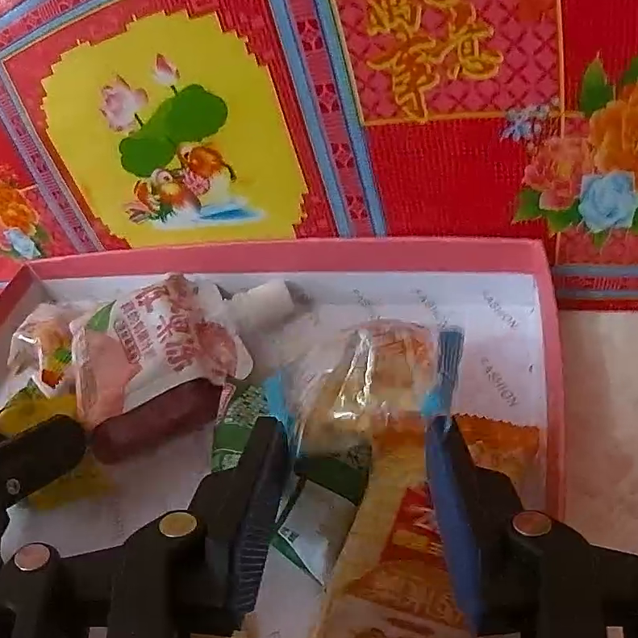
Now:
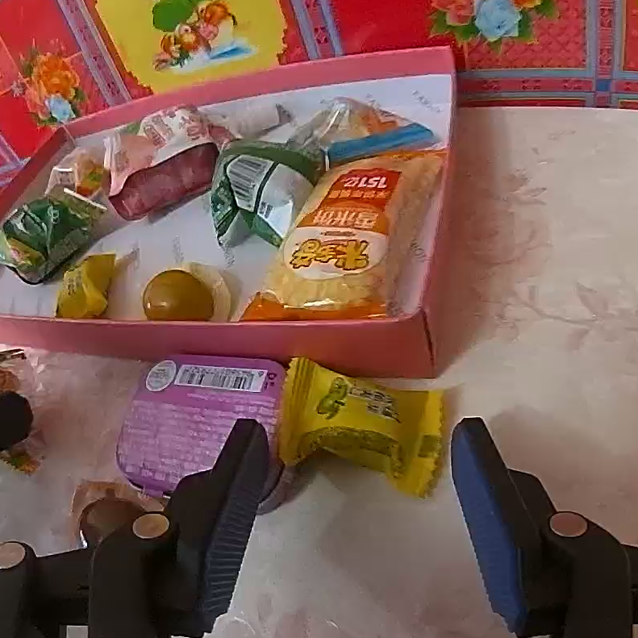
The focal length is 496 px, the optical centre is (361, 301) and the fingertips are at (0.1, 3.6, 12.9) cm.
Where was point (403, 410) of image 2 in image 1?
out of view
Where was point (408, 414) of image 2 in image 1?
out of view
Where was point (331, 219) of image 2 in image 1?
[402, 596]
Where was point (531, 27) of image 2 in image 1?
out of view
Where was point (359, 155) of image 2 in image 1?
[420, 436]
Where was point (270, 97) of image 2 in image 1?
[283, 276]
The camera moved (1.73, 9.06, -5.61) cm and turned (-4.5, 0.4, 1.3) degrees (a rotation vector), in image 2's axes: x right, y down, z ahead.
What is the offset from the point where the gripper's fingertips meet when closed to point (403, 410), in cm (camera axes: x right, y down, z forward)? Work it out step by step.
In image 1: out of view, so can't triangulate
Depth by eye ≈ 13.2 cm
Right of the camera = (x - centre x) · depth / focal length = (403 - 361) · 13.2 / 496 = 1.1 cm
Down from the camera = (y - centre y) · depth / focal length = (410 - 301) · 13.2 / 496 = 2.9 cm
Offset = (right, down, depth) - fingertips = (1.1, 2.9, 13.2) - (0.1, 3.6, 12.9) = (1.0, -0.7, 0.3) cm
Would the fingertips close on that exact spot? yes
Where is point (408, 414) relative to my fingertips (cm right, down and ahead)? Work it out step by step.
In image 1: out of view, so can't triangulate
Depth by eye ≈ 13.2 cm
Right of the camera = (x - centre x) · depth / focal length = (408 - 361) · 13.2 / 496 = 1.3 cm
Down from the camera = (y - centre y) · depth / focal length = (414 - 301) · 13.2 / 496 = 3.0 cm
Offset = (right, down, depth) - fingertips = (1.3, 3.0, 13.2) - (0.1, 3.6, 12.9) = (1.2, -0.6, 0.3) cm
Would the fingertips close on that exact spot? yes
